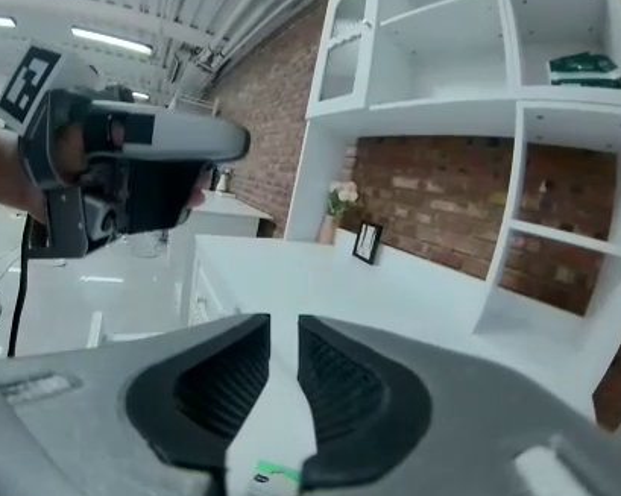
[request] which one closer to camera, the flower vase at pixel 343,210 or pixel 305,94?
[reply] The flower vase at pixel 343,210 is in front.
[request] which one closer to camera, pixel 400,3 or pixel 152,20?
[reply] Pixel 400,3 is in front.
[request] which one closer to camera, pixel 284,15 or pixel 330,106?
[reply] Pixel 330,106 is in front.
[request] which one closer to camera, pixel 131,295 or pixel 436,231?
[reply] Pixel 436,231 is in front.
